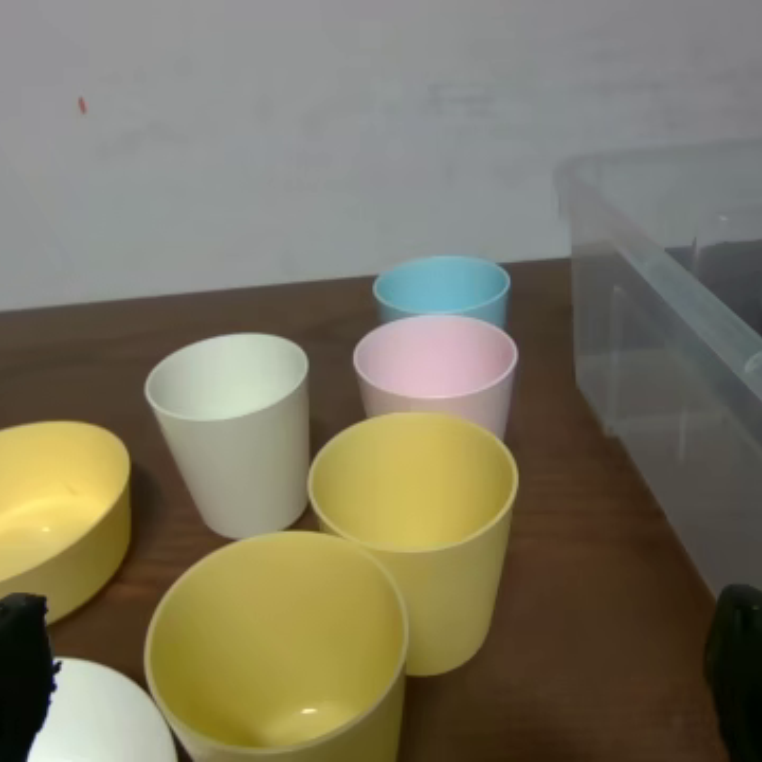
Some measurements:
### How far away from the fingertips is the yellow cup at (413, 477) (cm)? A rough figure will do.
around 20 centimetres

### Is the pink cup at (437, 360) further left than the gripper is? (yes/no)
no

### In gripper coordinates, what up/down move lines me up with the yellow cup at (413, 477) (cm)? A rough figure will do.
down by 9 centimetres

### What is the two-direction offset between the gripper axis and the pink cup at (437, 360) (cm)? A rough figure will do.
right by 4 centimetres and down by 7 centimetres

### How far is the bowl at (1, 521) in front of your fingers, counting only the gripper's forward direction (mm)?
around 226 millimetres

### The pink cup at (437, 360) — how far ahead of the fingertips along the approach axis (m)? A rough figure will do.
around 0.25 metres

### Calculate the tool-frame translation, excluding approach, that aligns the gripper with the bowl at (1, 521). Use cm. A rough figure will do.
left by 20 centimetres and down by 16 centimetres

